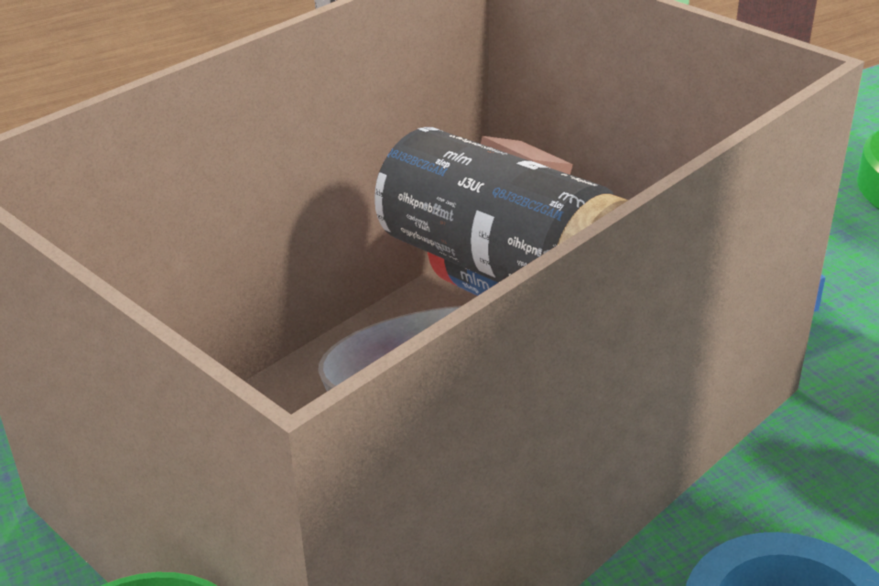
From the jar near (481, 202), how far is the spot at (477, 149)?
Roughly 1.6 inches
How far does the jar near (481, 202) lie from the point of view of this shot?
Roughly 24.5 inches
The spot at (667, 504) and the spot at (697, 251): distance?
Roughly 6.7 inches
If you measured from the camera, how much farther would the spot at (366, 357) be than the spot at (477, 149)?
Roughly 4.1 inches
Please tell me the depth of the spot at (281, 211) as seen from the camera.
Roughly 28.5 inches
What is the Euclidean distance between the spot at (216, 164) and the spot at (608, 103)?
Roughly 9.6 inches
